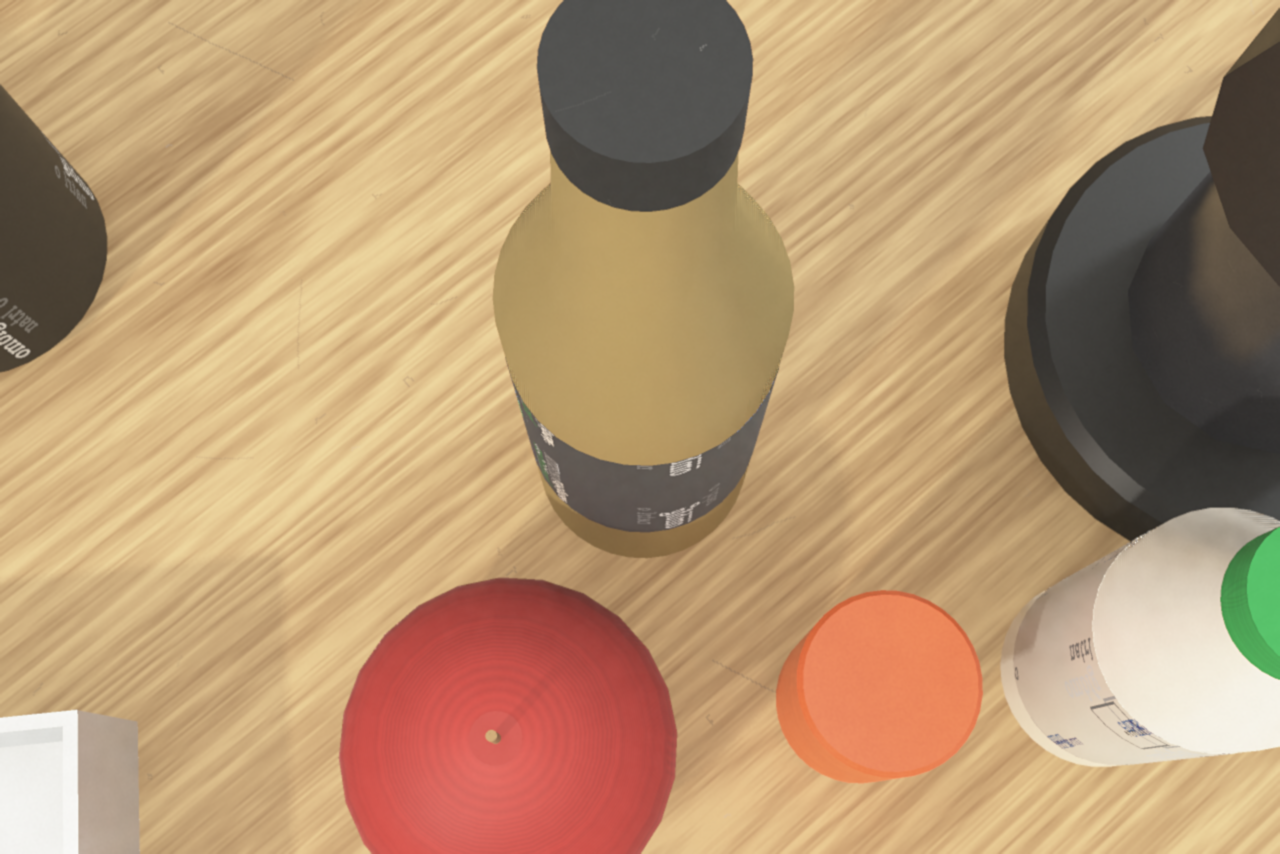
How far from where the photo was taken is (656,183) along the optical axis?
8.23 inches

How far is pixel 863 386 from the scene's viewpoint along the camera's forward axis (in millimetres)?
435

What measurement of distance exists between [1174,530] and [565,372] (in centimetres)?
13.6

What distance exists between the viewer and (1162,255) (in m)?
0.38

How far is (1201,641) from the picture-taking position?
11.53 inches

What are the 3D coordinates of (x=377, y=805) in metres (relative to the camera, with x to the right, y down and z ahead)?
(-0.060, 0.087, 0.342)

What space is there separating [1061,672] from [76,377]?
11.28 inches

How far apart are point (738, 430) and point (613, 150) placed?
0.12m

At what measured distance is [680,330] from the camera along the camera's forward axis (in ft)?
0.86

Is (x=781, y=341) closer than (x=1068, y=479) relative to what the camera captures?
Yes

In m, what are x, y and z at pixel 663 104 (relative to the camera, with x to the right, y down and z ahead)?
(0.003, -0.044, 0.204)

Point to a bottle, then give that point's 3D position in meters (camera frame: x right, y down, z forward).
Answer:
(643, 276), at (0.001, -0.025, 0.243)

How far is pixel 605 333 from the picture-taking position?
263 millimetres

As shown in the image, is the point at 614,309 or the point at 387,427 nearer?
the point at 614,309

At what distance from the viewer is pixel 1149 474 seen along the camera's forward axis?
0.39 meters

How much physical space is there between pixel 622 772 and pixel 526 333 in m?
0.12

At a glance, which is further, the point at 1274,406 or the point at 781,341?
the point at 1274,406

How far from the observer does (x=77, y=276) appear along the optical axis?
0.42 meters
